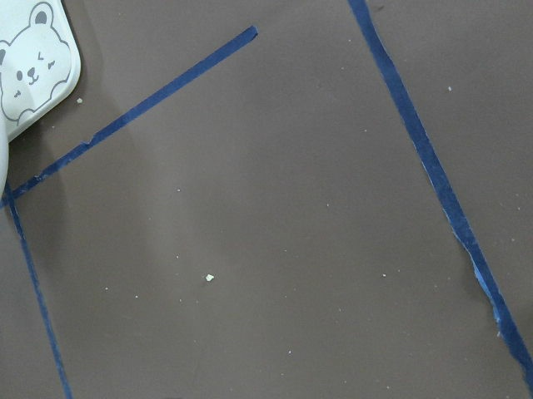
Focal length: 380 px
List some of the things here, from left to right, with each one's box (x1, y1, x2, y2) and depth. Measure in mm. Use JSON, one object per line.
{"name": "white bear tray", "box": [0, 0, 81, 141], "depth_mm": 387}
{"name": "blue tape strip", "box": [13, 26, 258, 199], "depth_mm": 296}
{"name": "blue tape strip", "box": [348, 0, 533, 396], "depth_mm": 240}

